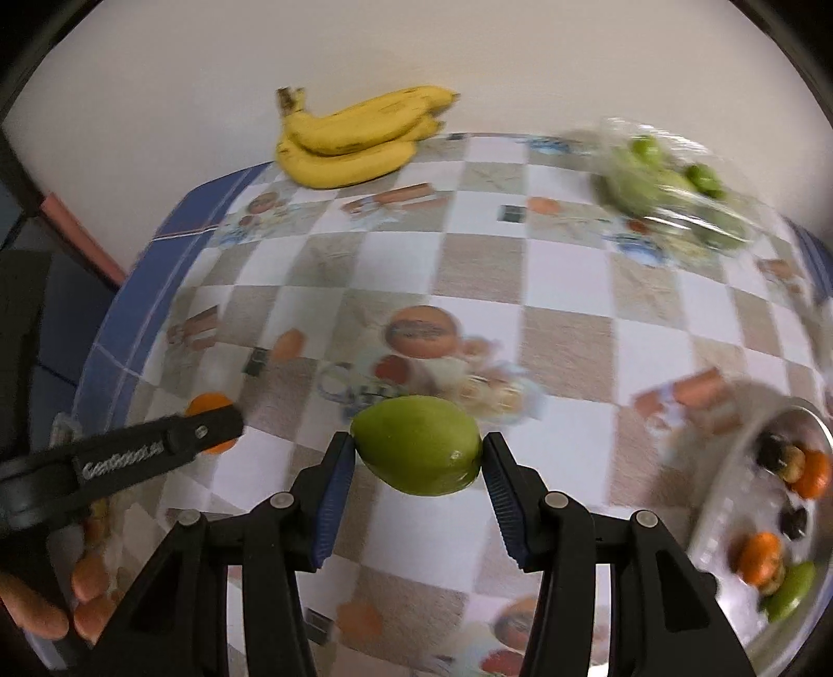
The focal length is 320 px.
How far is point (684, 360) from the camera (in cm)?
16.6
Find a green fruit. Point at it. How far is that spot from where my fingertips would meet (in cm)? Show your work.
Where the fingertips would meet: at (417, 446), depth ≈ 12.9 cm
Green fruit: at (417, 442), depth ≈ 10.5 cm
Forward = object depth - fingertip depth = 10.5 - 12.9 = -2.4 cm
Right of the fingertips ≈ 0.0 cm
Down from the fingertips ≈ -0.8 cm
Total distance = √(forward² + right² + down²) = √((-2.4)² + 0.0² + (-0.8)²) = 2.5 cm
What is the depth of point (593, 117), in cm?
25.5
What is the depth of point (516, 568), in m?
0.14
